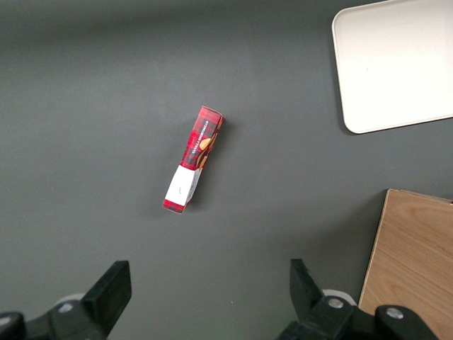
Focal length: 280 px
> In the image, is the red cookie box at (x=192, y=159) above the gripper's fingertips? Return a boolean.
true
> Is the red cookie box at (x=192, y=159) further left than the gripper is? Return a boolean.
true
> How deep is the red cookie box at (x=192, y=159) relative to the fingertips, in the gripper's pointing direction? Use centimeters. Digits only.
37
